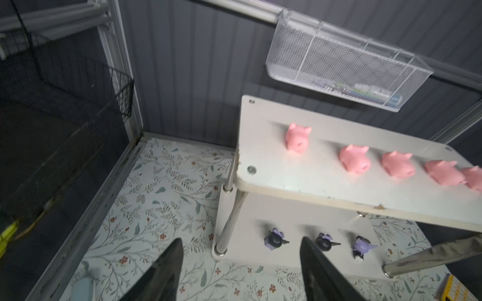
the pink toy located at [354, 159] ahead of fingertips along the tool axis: 145 mm
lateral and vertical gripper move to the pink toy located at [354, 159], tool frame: 162 mm to the right; 30 mm down
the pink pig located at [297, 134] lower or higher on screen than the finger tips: higher
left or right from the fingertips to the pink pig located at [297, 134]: right
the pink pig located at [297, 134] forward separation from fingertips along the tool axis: 163 mm
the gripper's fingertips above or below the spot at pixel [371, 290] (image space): above
